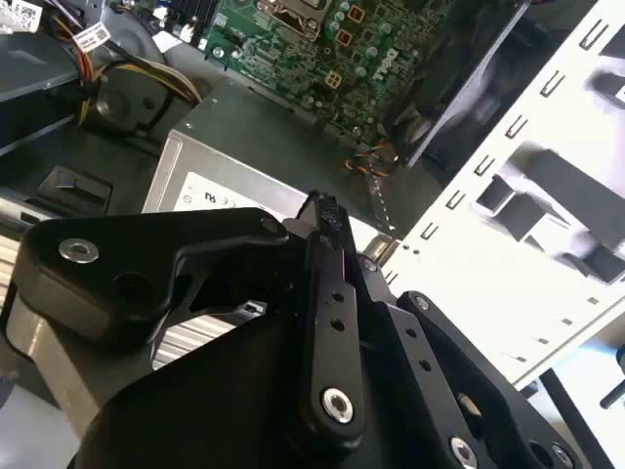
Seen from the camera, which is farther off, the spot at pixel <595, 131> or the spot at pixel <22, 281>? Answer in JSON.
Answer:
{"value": "spot at pixel <595, 131>"}
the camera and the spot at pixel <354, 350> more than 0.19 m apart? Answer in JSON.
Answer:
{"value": false}
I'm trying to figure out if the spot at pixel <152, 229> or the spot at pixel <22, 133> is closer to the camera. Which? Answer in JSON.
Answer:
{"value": "spot at pixel <152, 229>"}
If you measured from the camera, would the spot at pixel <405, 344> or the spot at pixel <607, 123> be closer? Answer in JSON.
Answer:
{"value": "spot at pixel <405, 344>"}
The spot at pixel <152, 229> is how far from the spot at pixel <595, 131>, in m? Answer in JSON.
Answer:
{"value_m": 0.402}
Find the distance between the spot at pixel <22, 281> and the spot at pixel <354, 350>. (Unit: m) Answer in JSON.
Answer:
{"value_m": 0.062}
